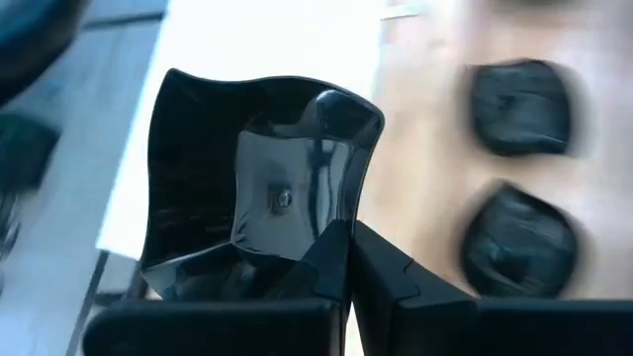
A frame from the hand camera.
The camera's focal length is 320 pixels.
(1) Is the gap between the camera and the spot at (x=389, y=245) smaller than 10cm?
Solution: Yes.
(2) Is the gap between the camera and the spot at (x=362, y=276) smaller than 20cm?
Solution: Yes.
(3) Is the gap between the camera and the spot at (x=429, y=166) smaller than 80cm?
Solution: Yes.
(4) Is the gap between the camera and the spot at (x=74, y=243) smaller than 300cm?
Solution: Yes.
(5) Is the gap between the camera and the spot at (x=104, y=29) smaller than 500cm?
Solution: Yes.
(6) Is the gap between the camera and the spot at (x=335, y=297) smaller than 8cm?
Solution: Yes.
